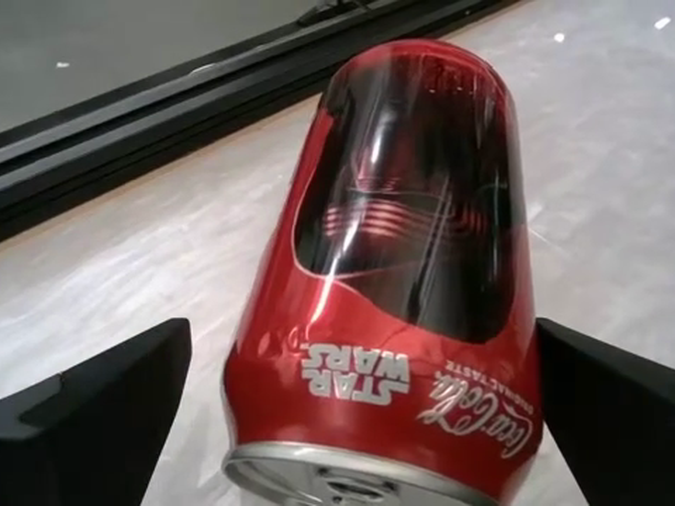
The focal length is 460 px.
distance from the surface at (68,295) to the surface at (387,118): 11.2 cm
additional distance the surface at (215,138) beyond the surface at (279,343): 11.0 cm
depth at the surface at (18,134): 16.1 cm
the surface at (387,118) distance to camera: 11.1 cm
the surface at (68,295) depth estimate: 13.9 cm
